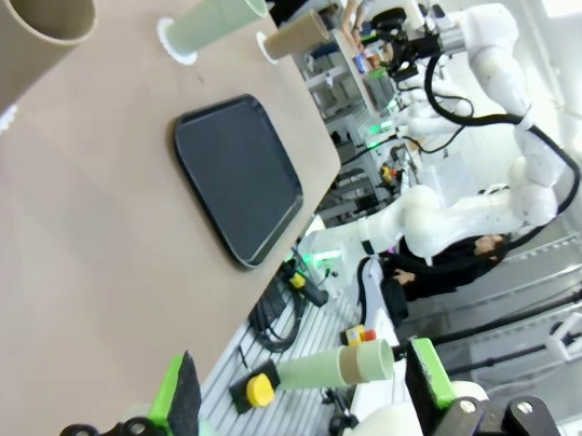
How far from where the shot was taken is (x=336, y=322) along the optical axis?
3.880ft

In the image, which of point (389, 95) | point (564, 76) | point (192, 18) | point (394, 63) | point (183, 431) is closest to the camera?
point (183, 431)

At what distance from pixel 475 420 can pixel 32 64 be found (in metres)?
0.31

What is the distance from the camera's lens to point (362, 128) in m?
2.61

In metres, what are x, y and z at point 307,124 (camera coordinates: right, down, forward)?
(0.045, -0.257, 1.065)

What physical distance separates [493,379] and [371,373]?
2.99 m

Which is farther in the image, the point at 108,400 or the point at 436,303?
the point at 436,303

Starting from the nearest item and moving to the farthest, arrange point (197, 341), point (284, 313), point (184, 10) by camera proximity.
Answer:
point (197, 341) < point (184, 10) < point (284, 313)

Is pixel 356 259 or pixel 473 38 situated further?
pixel 356 259

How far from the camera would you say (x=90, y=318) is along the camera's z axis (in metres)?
0.34

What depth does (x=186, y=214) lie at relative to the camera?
520 mm

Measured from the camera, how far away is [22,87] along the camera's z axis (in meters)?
0.24

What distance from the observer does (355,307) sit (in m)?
1.36

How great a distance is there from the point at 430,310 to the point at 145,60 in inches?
171.31

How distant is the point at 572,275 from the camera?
3347mm

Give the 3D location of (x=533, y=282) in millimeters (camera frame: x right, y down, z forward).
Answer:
(2607, 691, 3631)

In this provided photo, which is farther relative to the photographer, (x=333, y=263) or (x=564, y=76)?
(x=564, y=76)

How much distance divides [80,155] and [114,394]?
25.6 centimetres

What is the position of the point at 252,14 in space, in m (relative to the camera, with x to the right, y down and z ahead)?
(-0.060, -0.319, 0.559)

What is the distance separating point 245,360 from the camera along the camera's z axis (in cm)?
75.7

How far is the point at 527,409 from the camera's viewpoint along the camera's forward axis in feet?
0.27

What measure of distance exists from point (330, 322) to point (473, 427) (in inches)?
43.60

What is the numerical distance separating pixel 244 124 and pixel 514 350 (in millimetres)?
3487
